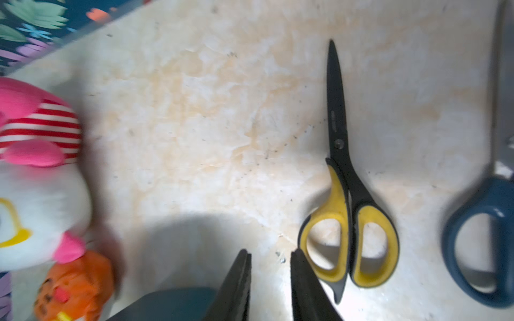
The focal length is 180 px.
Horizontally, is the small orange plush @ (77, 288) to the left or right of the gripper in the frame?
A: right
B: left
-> B
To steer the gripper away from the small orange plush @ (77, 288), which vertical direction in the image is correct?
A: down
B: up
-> B
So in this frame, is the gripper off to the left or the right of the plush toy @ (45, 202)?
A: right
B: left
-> A
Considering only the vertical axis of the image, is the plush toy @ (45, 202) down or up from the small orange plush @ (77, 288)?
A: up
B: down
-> A
